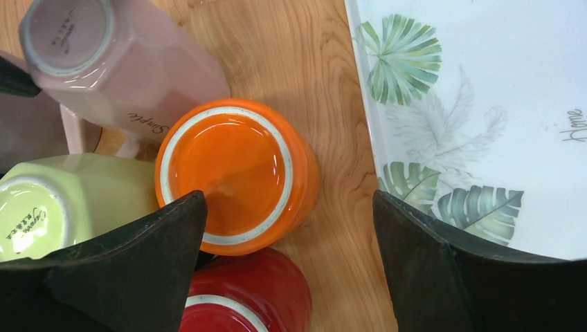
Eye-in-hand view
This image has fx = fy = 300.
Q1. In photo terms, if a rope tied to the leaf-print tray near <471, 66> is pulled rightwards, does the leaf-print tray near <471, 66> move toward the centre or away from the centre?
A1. away from the centre

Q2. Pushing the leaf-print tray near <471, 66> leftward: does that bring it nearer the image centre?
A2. yes

